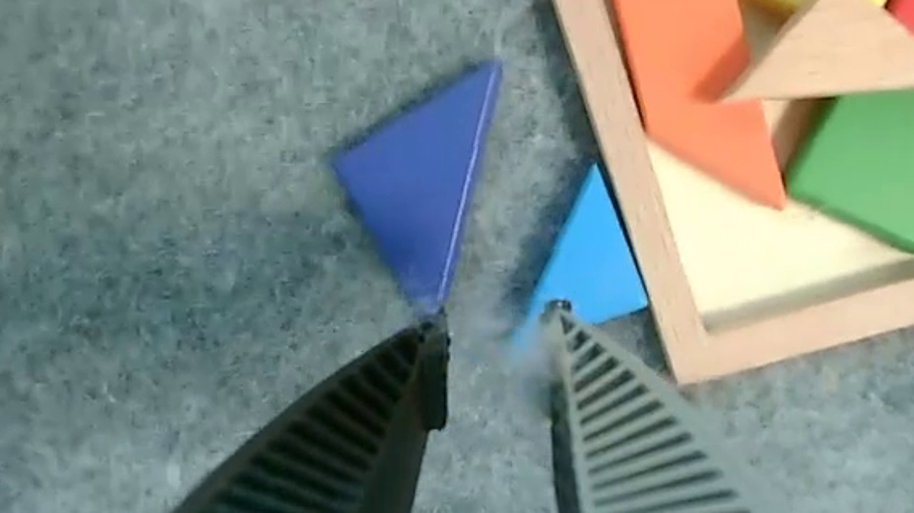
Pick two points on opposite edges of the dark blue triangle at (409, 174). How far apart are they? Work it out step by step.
Real span ≈ 3.4 cm
Edge pixels: (334, 156), (473, 190)
Apparent span = √((473 − 334)² + (190 − 156)²) = 143 px
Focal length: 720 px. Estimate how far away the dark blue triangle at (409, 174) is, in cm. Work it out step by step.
Depth = focal length × real span ÷ apparent span = 720 × 3.4 ÷ 143 = 17.1 cm
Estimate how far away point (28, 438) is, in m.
0.198
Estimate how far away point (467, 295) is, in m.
0.179
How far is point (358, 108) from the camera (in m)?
0.181
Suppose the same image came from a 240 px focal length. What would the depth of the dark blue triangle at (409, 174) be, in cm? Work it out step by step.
Depth = focal length × real span ÷ apparent span = 240 × 3.4 ÷ 143 = 5.7 cm
